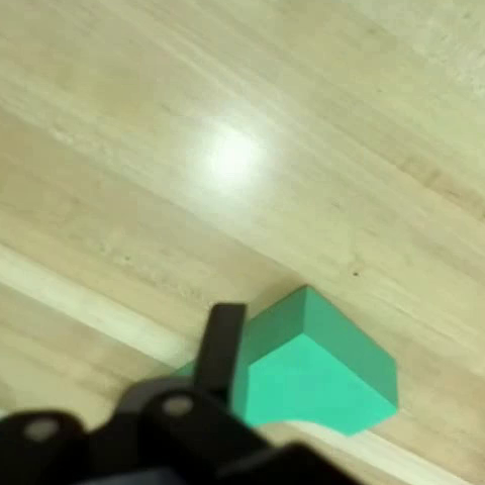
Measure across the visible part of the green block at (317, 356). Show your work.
Physical span ≈ 6.7 cm
Edge pixels: (312, 422), (323, 296)
Span in the image = √((323 − 312)² + (422 − 296)²) = 126 px
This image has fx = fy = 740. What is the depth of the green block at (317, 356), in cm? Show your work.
Depth = focal length × physical span / span in the image = 740 × 6.7 / 126 = 39.3 cm
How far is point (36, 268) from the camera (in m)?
0.389
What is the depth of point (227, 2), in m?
0.298
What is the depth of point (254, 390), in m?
0.378
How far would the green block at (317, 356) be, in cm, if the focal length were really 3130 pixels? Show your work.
Depth = focal length × physical span / span in the image = 3130 × 6.7 / 126 = 166.4 cm
